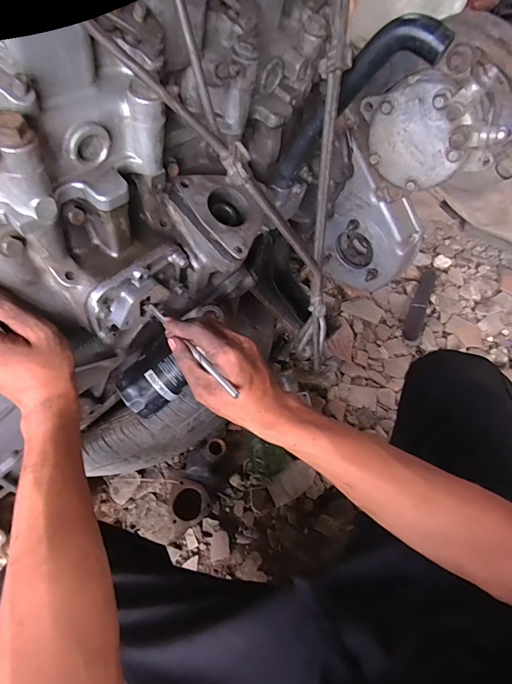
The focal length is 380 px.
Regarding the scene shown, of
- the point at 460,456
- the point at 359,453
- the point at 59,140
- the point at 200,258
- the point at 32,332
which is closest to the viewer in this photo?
the point at 59,140

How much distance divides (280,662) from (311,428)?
0.761 feet

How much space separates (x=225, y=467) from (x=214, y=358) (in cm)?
42.5

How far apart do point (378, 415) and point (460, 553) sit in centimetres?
46.8

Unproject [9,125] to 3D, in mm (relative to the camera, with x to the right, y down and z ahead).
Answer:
(-147, -129, 228)

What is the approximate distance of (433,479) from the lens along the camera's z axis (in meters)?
0.337

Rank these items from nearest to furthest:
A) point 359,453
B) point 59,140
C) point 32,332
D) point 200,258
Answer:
point 59,140 < point 32,332 < point 359,453 < point 200,258

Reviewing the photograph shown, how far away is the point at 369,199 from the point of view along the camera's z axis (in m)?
0.550

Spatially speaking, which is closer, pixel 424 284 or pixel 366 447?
pixel 366 447

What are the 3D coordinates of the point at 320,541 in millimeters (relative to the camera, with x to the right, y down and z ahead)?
(111, 342, 654)

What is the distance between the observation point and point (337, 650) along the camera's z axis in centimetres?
36.3

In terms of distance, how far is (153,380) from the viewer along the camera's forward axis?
1.569 feet

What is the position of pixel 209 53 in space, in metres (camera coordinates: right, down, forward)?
(-0.043, -0.264, 0.349)

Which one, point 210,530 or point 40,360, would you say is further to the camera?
point 210,530

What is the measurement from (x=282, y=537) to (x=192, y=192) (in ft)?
1.901

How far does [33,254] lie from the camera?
0.318 m

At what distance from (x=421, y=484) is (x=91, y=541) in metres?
0.272

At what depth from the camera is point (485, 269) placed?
0.957 m

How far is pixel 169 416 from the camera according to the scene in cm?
59.3

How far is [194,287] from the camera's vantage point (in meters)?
0.444

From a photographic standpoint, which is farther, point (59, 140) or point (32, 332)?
point (32, 332)

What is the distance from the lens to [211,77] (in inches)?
13.86

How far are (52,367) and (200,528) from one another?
1.512 ft
